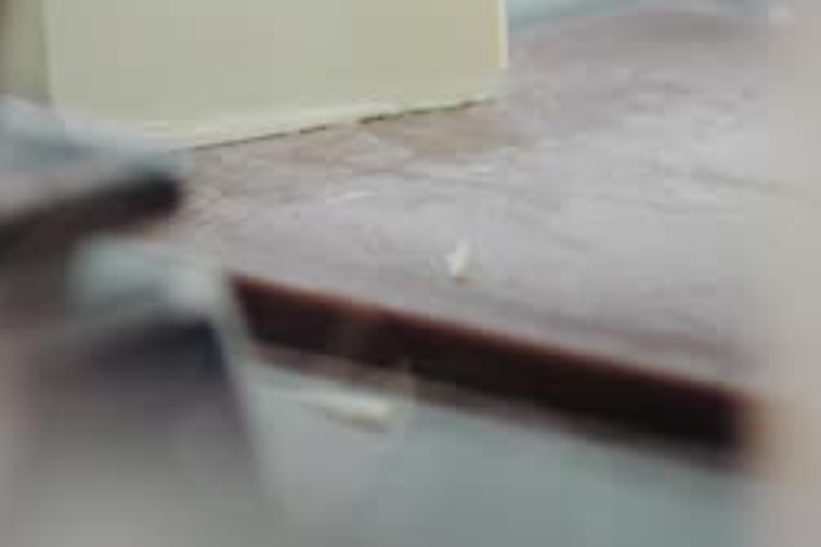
Can you estimate how far the block of butter at (x=249, y=24) is from the wooden cutting board at (x=532, y=213)? Round it.

I get 0.2 meters.

What's the camera's distance to the wooden cutting board? Round it.

Somewhere near 1.2 meters.

